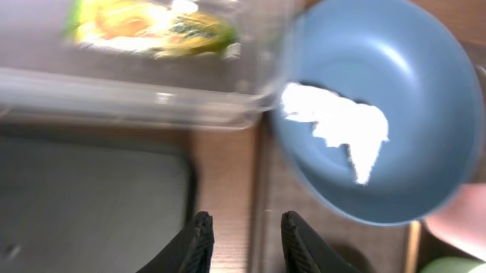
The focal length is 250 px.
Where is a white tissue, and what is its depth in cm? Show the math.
Location: (351, 123)
Opposite edges: (300, 84), (378, 155)
Span in pixels = √((378 - 300)² + (155 - 84)²) = 105 px
Actual span ≈ 10.4 cm
Distance = focal length × actual span / span in pixels = 250 × 10.4 / 105 = 24.8 cm
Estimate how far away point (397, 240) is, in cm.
25.1
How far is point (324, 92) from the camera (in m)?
0.229
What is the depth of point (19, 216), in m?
0.189
